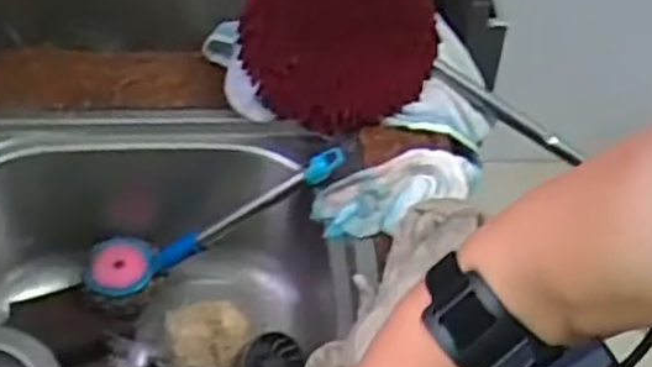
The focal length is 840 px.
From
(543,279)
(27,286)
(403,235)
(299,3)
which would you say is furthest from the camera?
(27,286)

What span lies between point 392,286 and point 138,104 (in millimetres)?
324

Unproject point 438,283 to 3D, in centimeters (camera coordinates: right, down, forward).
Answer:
(5.5, 4.9, 41.1)

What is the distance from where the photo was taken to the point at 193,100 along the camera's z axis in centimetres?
79.2

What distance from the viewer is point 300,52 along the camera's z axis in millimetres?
708

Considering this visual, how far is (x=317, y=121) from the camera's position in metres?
0.757

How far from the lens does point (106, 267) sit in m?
0.797

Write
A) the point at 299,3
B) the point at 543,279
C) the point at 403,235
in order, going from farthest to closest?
the point at 299,3
the point at 403,235
the point at 543,279

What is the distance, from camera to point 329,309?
76.9 cm

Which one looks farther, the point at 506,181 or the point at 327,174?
the point at 506,181

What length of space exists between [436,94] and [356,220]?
0.172 metres

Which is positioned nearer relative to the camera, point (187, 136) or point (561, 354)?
point (561, 354)

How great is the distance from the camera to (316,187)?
73.2 centimetres

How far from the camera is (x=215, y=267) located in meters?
0.839

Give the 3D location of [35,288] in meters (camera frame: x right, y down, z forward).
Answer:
(-0.274, 0.099, 0.801)

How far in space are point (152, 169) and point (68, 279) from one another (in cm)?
13.0

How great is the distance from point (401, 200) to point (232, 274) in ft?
0.767

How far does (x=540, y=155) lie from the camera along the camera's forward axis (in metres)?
0.835

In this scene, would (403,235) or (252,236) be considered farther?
(252,236)

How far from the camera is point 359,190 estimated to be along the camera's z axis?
27.30 inches

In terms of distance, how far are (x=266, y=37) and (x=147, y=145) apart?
146 millimetres

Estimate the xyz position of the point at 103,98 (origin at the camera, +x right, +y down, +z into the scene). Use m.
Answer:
(-0.207, -0.079, 0.779)

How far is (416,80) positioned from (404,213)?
15.6 centimetres
